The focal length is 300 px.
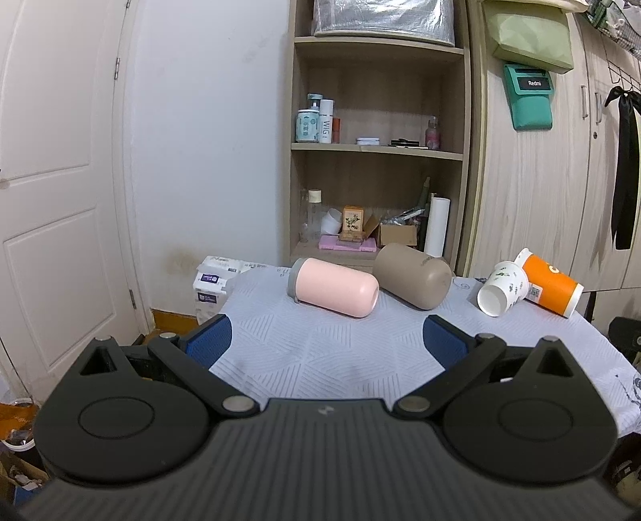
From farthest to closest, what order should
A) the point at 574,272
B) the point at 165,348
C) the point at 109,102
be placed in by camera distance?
the point at 109,102 → the point at 574,272 → the point at 165,348

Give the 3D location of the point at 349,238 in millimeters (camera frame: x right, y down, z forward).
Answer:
(78, -27, 911)

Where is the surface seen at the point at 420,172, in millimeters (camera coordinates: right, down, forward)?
(342, -266, 1004)

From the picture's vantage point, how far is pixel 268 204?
1180 mm

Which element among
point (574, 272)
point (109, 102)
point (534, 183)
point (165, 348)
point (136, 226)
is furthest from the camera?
point (136, 226)

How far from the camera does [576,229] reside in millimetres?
664

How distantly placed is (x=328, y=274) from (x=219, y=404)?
34.0 cm

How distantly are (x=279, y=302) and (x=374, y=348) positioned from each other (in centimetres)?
16.1

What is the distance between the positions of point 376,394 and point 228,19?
54.00 inches

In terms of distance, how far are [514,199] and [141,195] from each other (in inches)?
58.29

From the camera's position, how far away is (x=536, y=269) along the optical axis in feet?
1.341

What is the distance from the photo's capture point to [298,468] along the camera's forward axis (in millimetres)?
42

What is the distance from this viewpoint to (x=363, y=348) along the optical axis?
1.081ft

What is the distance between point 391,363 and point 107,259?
131.7 centimetres

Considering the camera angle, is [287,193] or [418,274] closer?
[418,274]

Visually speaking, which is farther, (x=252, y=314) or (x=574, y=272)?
(x=574, y=272)

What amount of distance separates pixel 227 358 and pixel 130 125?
1.334 metres

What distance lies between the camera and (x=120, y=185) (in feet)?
3.711

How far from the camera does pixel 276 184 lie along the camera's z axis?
3.773ft

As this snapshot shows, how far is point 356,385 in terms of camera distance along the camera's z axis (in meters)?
0.271

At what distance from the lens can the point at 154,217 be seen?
124.3 centimetres

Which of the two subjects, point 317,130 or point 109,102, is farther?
point 109,102

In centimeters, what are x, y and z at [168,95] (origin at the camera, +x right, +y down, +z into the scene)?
(-68.2, -66.8, 106.1)
